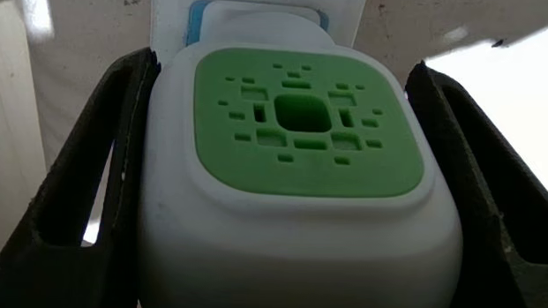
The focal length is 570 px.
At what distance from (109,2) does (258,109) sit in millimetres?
93

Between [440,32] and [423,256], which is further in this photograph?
[440,32]

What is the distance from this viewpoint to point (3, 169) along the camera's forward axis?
1.250 metres

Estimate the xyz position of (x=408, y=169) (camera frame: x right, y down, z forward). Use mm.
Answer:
(19, 2, 84)

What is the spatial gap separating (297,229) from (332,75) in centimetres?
3.2

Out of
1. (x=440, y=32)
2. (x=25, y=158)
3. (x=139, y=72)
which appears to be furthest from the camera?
(x=25, y=158)

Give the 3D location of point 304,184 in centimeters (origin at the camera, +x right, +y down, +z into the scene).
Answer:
(0.4, 0.4, 8.0)

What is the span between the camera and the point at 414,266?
0.079 meters

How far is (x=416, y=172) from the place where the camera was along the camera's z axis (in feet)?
0.277

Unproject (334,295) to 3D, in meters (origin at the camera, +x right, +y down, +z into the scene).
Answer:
(0.008, 0.018, 0.077)

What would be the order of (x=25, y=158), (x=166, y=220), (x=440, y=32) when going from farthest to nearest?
(x=25, y=158) > (x=440, y=32) > (x=166, y=220)

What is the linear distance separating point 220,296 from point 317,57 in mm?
46

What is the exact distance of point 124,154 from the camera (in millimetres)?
89

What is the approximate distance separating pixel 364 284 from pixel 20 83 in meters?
1.161

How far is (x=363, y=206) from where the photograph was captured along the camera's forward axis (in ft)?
0.258

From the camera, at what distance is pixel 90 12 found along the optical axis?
16.3 cm

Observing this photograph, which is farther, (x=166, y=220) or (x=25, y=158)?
(x=25, y=158)

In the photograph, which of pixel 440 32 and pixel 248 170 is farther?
pixel 440 32

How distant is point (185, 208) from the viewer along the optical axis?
0.253 ft

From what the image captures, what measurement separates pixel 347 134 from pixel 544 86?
13.4 cm

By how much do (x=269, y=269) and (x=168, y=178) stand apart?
1.9 centimetres

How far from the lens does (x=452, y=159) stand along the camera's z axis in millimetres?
93

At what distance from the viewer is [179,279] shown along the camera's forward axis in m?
0.076
